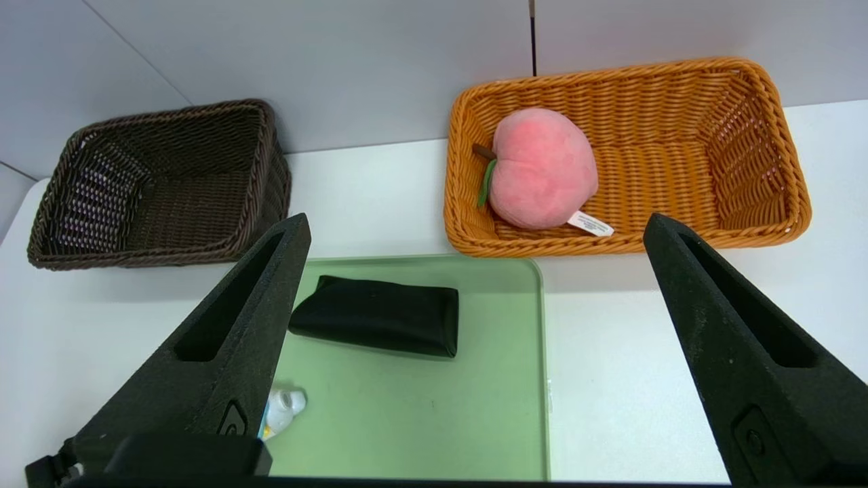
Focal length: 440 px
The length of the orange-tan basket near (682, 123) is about 296 millimetres.
